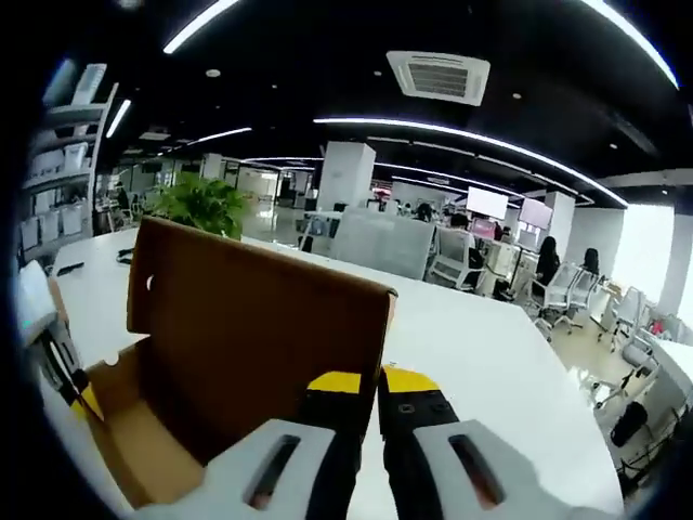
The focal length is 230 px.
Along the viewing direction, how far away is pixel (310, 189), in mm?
It's 5479 mm away.
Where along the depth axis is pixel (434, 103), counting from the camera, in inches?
I'd say 96.9 in.
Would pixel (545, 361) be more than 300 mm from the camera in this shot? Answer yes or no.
yes
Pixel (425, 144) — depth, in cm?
445.6 cm from the camera.
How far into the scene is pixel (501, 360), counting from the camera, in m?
0.446 m.
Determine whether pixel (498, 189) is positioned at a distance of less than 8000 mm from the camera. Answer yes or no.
yes
